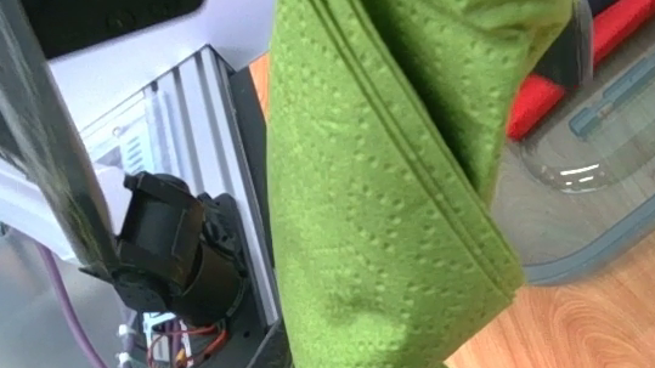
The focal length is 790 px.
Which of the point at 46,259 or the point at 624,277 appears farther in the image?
the point at 46,259

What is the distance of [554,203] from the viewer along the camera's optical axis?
54.8cm

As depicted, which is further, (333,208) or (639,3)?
(639,3)

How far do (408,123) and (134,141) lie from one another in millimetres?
797

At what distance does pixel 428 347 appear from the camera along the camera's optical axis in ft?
0.301

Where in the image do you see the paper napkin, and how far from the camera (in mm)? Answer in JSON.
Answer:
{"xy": [374, 176], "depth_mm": 83}

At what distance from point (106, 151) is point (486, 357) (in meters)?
0.513

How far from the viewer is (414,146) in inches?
3.18

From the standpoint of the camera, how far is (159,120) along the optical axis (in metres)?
0.836

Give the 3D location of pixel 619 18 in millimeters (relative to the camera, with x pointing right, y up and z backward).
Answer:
(208, 117, -568)

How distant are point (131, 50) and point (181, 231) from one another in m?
0.360

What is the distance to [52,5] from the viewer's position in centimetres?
16.7

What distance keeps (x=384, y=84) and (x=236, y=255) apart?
0.588 meters

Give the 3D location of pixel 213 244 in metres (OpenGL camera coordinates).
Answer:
(-0.097, -0.052, -0.662)

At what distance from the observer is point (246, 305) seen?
0.643 meters

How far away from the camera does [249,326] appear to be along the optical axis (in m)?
0.631

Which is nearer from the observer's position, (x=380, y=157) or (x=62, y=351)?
(x=380, y=157)

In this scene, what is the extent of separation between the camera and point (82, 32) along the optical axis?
17.1 centimetres
